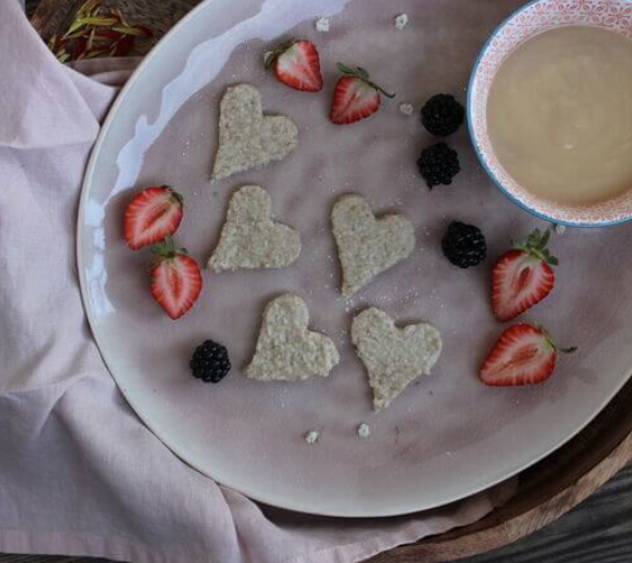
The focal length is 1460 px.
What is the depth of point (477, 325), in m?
0.717
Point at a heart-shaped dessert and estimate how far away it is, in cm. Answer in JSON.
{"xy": [367, 242], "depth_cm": 70.9}
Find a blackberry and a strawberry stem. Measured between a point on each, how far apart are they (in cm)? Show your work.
Blackberry: at (464, 245), depth ≈ 69.5 cm
Strawberry stem: at (362, 76), depth ≈ 70.0 cm
Gap across the image ≈ 9.5 cm
Depth gap = 70.0 - 69.5 = 0.5 cm
Straight-line distance = sqrt(gap across the image^2 + depth gap^2) = sqrt(9.5^2 + 0.5^2) = 9.5 cm
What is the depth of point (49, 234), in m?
0.700
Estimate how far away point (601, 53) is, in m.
0.698
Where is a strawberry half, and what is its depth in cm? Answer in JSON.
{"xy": [521, 357], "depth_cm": 70.8}
